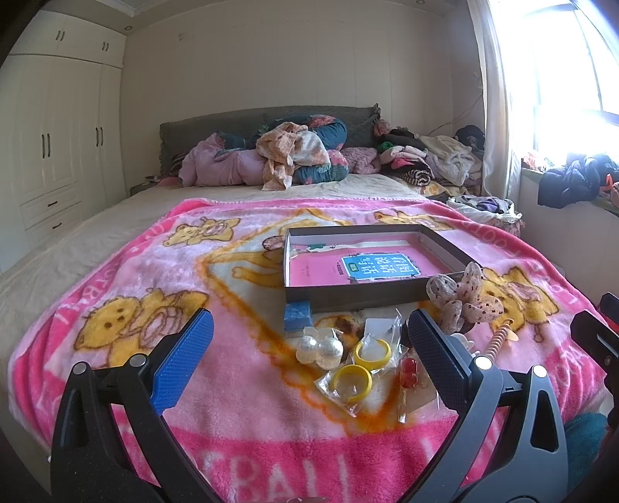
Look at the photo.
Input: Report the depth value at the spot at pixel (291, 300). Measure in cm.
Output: About 28.2 centimeters
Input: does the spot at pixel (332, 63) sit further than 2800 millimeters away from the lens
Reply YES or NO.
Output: NO
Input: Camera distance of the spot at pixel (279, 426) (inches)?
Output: About 6.2 inches
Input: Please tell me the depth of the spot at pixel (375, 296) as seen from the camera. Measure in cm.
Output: About 28.7 centimeters
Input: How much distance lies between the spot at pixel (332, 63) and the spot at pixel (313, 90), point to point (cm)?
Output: About 36.5 centimeters
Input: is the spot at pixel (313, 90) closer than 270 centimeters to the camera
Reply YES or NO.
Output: YES
